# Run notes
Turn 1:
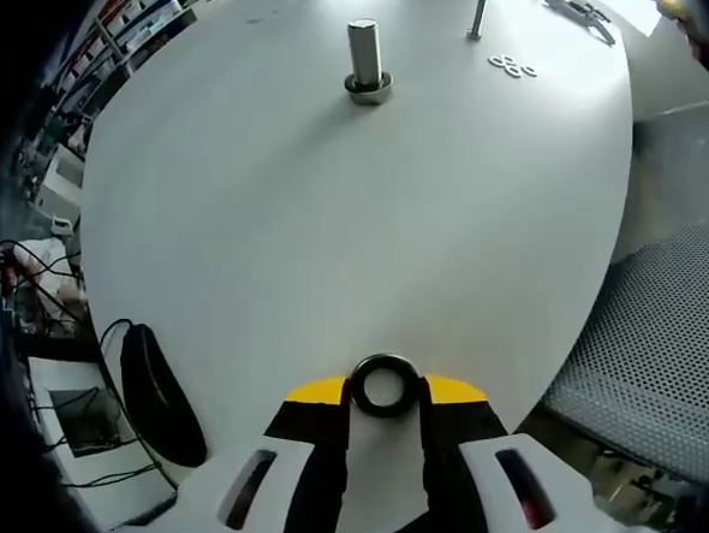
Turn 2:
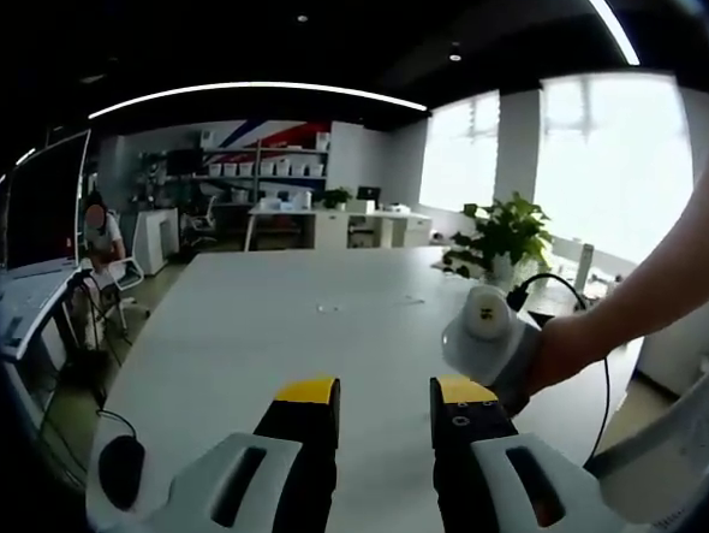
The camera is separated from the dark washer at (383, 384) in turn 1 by 0.124 meters.
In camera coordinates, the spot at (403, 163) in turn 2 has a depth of 5.327 meters.
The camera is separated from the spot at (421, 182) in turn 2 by 4.686 meters.
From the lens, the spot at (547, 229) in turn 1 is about 0.128 meters away.
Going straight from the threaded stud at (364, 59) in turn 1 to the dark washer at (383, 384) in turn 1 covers 0.202 meters.
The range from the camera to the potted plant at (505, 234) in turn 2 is 0.856 meters.
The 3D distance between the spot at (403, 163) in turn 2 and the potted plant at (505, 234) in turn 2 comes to 5.010 meters.
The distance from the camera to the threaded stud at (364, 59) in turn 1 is 0.130 meters.
